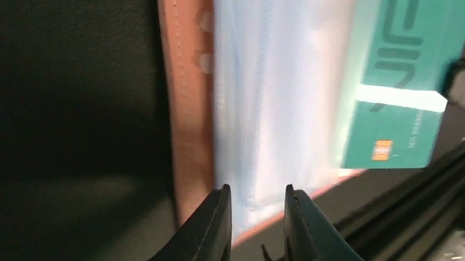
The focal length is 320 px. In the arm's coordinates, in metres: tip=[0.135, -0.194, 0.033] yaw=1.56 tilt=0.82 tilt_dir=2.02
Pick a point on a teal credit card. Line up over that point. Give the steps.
Teal credit card: pixel (411, 26)
Going straight down, the gripper lands at: (230, 191)
Gap right in the image: about 0.076 m
Gap up in the image: about 0.058 m
Image right, in the arm's axes = (cos(yaw), sin(yaw)) = (cos(1.56), sin(1.56)) = (0.011, 1.000)
Image up, in the arm's axes = (-sin(yaw), cos(yaw)) = (-1.000, 0.011)
Move = gap right * image right + gap up * image up = 0.076 * (0.011, 1.000) + 0.058 * (-1.000, 0.011) = (-0.057, 0.077) m
Target = tip + move = (0.135, -0.194) + (-0.057, 0.077) = (0.078, -0.117) m
Length of the move = sqrt((-0.057)^2 + 0.077^2) = 0.096 m
Lined up already (within 0.02 m)? 0.096 >= 0.02, so no
